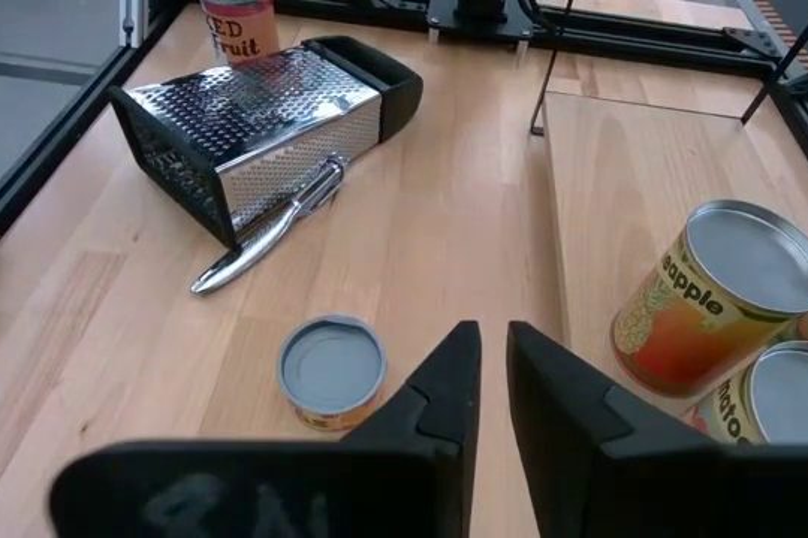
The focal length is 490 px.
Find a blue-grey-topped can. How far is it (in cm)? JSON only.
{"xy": [332, 360], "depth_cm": 30.0}
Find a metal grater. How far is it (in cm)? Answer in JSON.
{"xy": [240, 129], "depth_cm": 35.1}
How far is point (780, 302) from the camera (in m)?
0.220
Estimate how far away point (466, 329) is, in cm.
10.1
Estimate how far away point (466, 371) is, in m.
0.080
